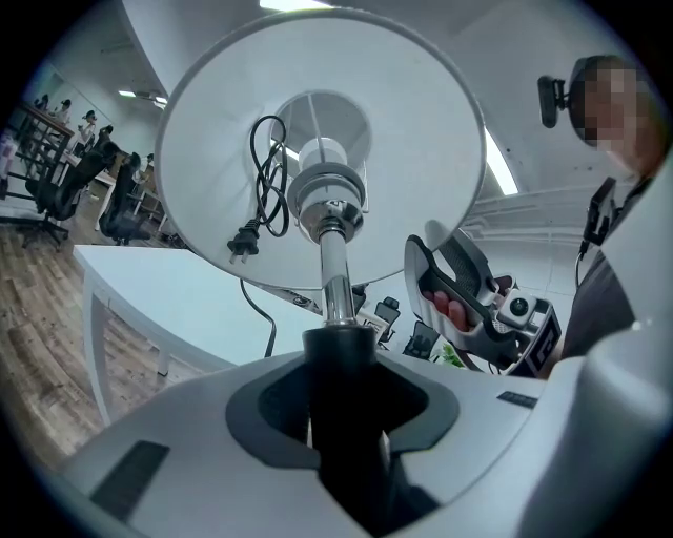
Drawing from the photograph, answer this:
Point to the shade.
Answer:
[400,127]

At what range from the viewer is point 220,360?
0.233 m

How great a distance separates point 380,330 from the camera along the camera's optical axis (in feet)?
7.822

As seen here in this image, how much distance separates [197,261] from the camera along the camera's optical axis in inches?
24.33

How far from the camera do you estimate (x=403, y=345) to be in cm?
322.7

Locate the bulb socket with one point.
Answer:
(325, 194)

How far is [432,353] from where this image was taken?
8.344ft

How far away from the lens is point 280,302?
0.772 meters

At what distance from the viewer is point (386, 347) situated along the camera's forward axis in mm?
3411

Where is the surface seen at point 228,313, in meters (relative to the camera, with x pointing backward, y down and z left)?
(-0.405, 0.126, 0.322)

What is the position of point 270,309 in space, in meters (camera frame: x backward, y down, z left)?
(-0.614, 0.160, 0.278)

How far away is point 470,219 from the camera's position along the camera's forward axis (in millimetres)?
2365
